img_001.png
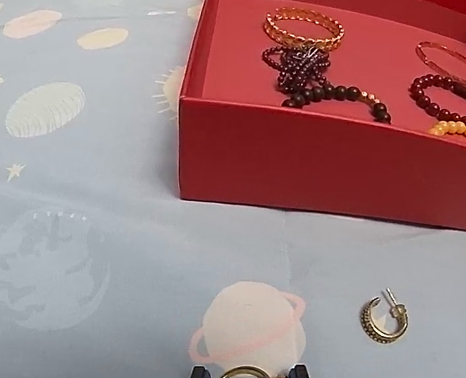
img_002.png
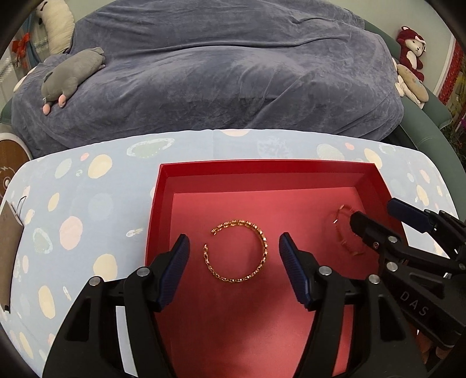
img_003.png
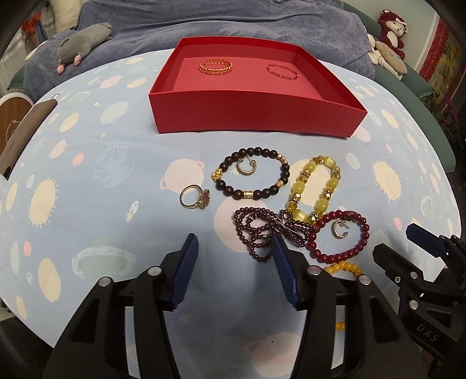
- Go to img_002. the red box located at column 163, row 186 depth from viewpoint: 15.4 centimetres
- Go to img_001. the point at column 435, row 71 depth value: 27.2 centimetres
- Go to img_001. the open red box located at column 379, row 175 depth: 14.6 centimetres
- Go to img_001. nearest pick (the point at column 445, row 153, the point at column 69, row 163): The point at column 445, row 153
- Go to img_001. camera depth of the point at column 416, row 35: 31.1 centimetres
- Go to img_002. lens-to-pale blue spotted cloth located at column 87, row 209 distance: 17.1 centimetres
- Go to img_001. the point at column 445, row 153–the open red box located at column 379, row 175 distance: 2.7 centimetres
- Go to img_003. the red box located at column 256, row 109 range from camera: 15.7 centimetres
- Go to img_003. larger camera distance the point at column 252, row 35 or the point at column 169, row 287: The point at column 252, row 35
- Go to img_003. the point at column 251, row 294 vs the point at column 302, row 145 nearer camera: The point at column 251, row 294
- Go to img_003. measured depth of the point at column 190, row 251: 10.1 centimetres
